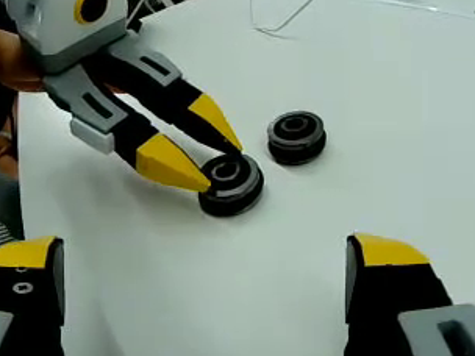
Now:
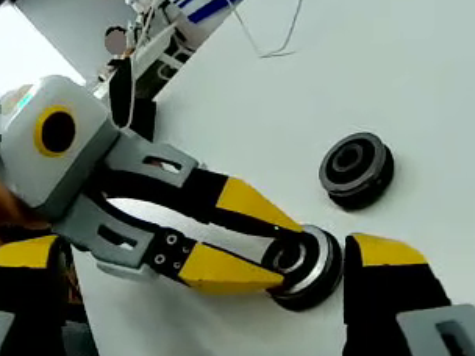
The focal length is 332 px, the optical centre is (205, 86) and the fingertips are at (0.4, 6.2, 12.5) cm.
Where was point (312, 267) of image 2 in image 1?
[238, 185]
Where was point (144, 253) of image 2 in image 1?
[114, 125]
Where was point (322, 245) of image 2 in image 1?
[252, 172]
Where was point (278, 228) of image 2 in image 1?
[228, 143]
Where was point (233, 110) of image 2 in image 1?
[213, 57]
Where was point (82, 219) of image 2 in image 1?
[72, 82]
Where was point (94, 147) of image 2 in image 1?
[110, 31]
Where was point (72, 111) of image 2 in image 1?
out of view
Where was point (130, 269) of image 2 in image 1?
[99, 132]
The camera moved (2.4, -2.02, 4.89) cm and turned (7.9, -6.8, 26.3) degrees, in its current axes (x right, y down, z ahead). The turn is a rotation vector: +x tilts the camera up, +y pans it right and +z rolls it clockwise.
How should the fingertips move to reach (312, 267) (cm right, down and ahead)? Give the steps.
In image 1: (238, 185)
Lens distortion: too large to triangulate
Depth ≈ 12.9 cm
Right of the camera ≈ 4.9 cm
Down from the camera ≈ 8.3 cm
From the fingertips = (right, down, depth) − fingertips = (4.9, 8.3, 12.9) − (0.4, 6.2, 12.5) = (4.5, 2.1, 0.4) cm
Between the fingers? no
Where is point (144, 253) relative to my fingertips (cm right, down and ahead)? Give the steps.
In image 1: (114, 125)
Lens distortion: too large to triangulate
Depth ≈ 14.7 cm
Right of the camera ≈ -3.0 cm
Down from the camera ≈ 8.3 cm
From the fingertips = (right, down, depth) − fingertips = (-3.0, 8.3, 14.7) − (0.4, 6.2, 12.5) = (-3.4, 2.1, 2.2) cm
Between the fingers? no
